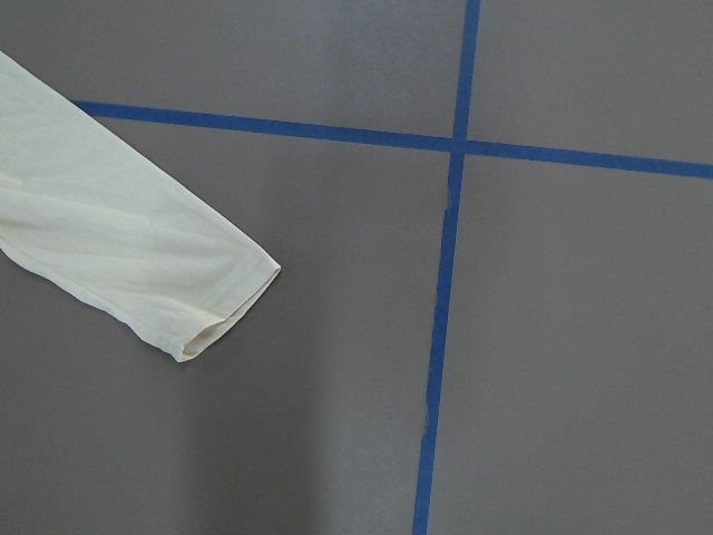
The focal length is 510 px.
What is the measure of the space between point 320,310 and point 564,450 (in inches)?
7.66

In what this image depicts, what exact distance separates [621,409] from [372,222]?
0.708ft

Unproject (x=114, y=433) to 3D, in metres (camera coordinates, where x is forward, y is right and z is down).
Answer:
(0.358, -0.169, 0.116)

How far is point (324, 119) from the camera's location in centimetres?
36.6

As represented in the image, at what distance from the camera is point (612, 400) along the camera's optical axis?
14.05 inches

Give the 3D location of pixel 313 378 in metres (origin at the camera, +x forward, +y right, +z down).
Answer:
(0.359, -0.031, 0.078)

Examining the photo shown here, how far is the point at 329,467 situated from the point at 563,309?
196 millimetres

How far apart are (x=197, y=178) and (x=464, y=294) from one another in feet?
0.673

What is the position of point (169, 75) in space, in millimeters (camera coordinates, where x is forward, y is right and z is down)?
(369, -135, -137)

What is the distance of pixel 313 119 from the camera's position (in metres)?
0.366

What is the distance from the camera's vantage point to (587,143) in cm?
36.5

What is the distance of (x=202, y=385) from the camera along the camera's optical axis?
1.179 feet

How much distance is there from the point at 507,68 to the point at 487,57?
1.6 centimetres

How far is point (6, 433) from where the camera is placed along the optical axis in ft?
1.174

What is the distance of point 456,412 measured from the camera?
1.171ft

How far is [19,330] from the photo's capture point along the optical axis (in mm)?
362

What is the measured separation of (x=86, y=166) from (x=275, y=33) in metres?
0.165

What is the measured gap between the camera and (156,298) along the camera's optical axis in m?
0.357
